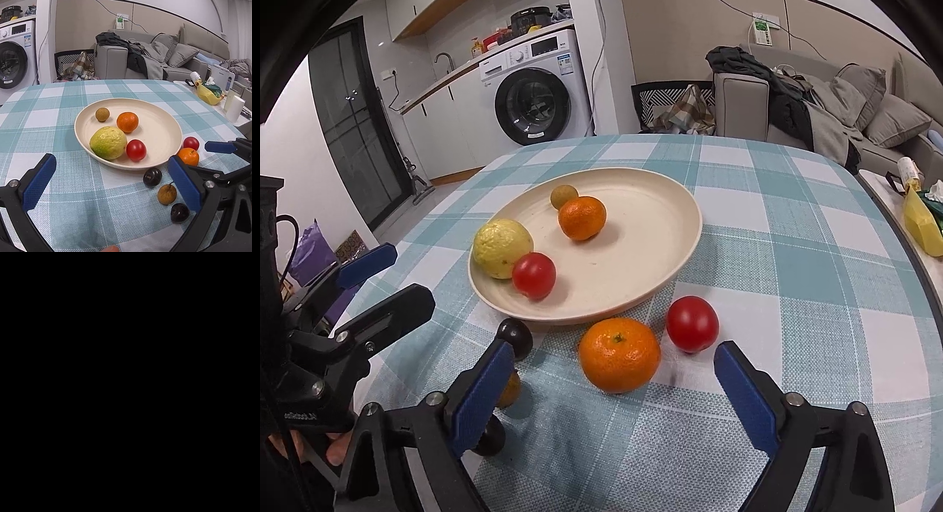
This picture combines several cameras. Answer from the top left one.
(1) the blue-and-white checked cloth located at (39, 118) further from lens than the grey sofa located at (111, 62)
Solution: Nope.
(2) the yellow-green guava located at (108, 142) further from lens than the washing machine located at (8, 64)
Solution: Nope.
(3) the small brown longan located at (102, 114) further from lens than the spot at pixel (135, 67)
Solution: Nope.
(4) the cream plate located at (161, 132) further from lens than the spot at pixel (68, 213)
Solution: Yep.
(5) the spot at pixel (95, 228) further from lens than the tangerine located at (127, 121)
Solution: Nope.
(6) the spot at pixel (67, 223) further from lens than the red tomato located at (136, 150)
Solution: Nope.
